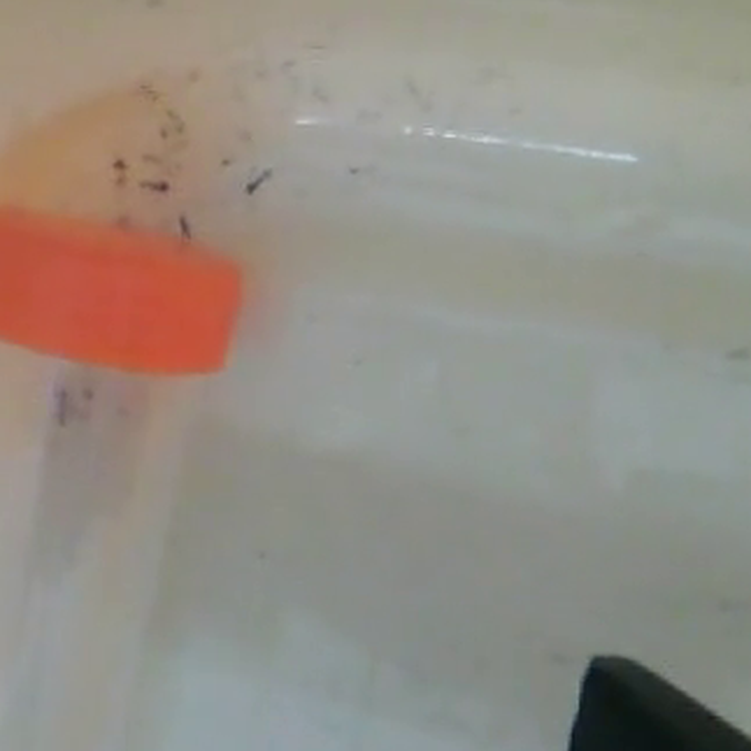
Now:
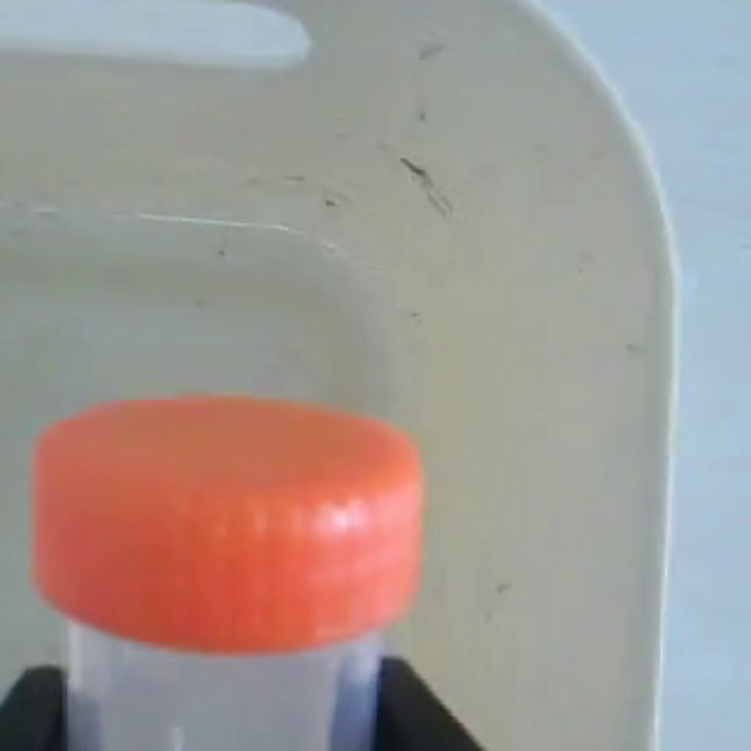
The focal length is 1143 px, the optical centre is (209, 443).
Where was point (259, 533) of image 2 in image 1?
moved
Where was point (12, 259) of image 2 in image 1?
[324, 223]
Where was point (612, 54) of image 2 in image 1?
out of view
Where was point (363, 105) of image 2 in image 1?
out of view
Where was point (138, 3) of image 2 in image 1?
out of view
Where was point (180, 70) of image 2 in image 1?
out of view
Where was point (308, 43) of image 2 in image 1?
out of view
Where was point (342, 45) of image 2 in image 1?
out of view
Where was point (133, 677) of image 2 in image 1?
moved
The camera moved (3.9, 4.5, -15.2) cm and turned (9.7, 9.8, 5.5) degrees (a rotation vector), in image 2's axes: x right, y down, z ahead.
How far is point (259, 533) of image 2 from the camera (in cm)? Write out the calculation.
In image 1: it moved, so can't triangulate
Depth by eye ~ 8.6 cm
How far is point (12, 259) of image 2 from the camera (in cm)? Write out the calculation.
In image 1: (324, 223)
Lens distortion: small
Without the rotation = (324, 223) rotated by (-9.7, -9.8, -5.5) degrees = (116, 419)
Shift in y = 419 - 259 = 160 px
Pixels from centre = 419 - 443 = -24 px
Depth = (focal length * move down - pixels from centre * move ahead) / shift = (1143 * 4.5 - (-24) * (-15.2)) / 160 = (5143.5 - 364.8) / 160 = 4778.7 / 160 = 29.9 cm
